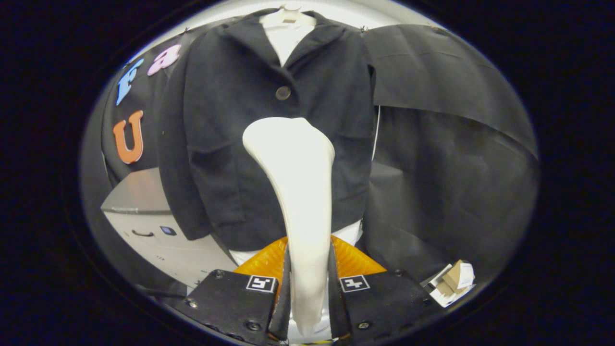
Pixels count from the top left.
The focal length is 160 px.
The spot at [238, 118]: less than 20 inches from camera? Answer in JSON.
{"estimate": true}
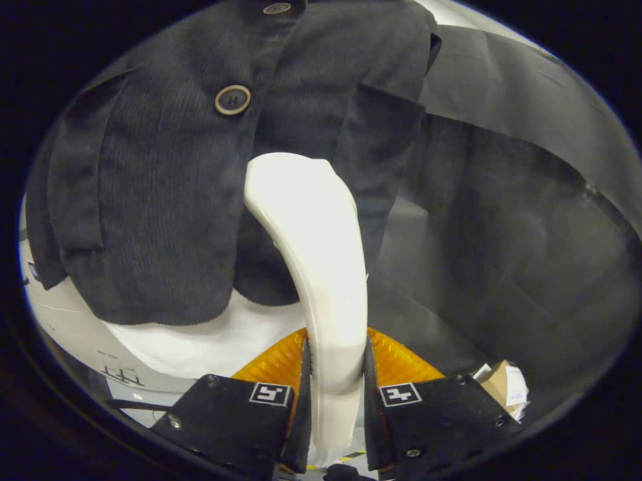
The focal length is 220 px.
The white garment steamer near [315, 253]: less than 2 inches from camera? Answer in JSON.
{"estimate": false}
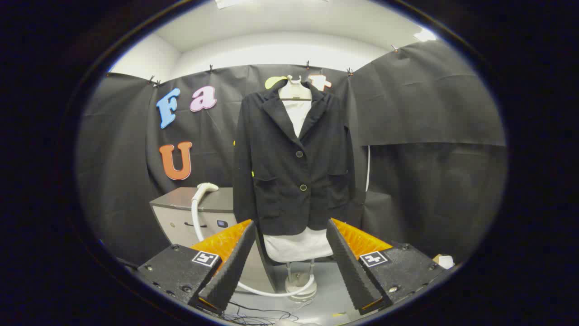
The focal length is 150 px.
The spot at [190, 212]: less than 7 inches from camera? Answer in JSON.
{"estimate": false}
